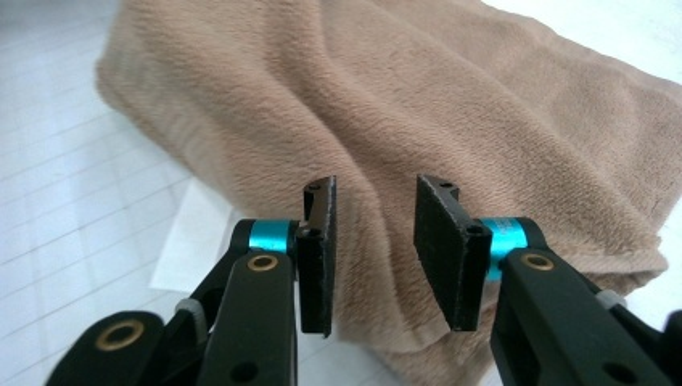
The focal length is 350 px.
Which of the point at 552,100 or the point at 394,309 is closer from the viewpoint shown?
the point at 394,309

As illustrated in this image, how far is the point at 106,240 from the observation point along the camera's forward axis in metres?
0.177

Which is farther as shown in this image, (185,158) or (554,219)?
(185,158)

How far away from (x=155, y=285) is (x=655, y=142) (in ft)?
0.901

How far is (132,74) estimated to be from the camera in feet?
0.586

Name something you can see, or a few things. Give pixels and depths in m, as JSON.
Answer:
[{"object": "towel", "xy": [419, 103], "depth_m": 0.178}]

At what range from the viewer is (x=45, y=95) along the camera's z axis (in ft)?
0.783

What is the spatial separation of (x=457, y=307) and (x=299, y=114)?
100mm

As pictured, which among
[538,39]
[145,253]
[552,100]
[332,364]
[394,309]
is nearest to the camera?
[394,309]

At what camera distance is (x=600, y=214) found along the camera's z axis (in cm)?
14.3

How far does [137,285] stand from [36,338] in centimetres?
4.5

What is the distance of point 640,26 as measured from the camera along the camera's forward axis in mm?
249

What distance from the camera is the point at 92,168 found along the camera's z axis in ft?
0.666

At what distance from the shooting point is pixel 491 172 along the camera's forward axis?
0.162 metres

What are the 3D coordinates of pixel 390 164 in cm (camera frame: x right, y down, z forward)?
(2.2, -1.3, 15.9)

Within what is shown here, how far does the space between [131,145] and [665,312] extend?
279 millimetres

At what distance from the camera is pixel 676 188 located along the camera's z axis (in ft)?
0.586

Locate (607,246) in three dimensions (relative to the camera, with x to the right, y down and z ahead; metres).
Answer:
(0.106, 0.022, 0.138)
